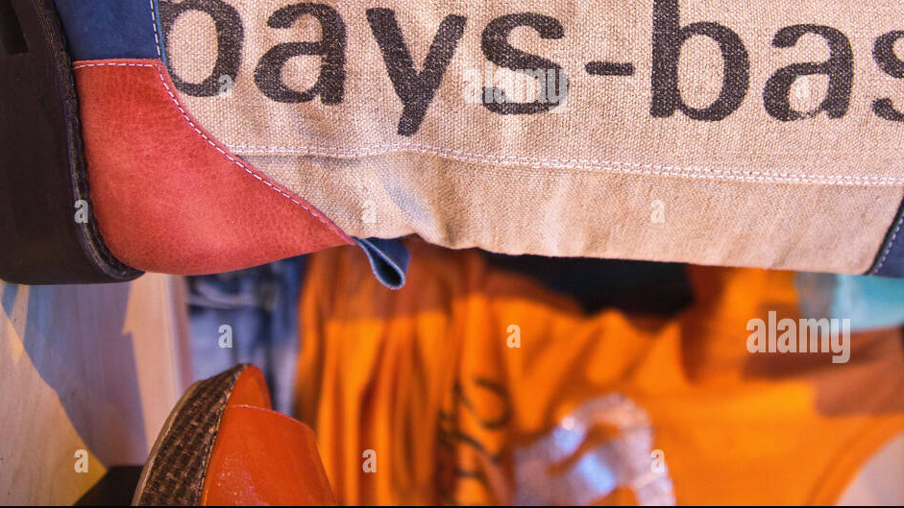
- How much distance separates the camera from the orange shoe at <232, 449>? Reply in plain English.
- From the viewpoint of this photo, the orange shoe at <232, 449> is 317 millimeters away.
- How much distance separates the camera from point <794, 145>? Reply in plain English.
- From the viewpoint of this photo, point <794, 145> is 307 millimeters away.
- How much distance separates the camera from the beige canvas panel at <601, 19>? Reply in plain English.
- From the viewpoint of this photo, the beige canvas panel at <601, 19> is 305 millimeters away.
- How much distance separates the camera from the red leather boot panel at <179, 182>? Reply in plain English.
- From the viewpoint of this photo, the red leather boot panel at <179, 182> is 315 millimeters away.
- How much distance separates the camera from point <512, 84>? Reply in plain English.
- From the viewpoint of this photo, point <512, 84> is 306 millimeters away.
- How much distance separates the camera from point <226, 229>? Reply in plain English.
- From the viewpoint of this photo, point <226, 229> is 325 millimeters away.
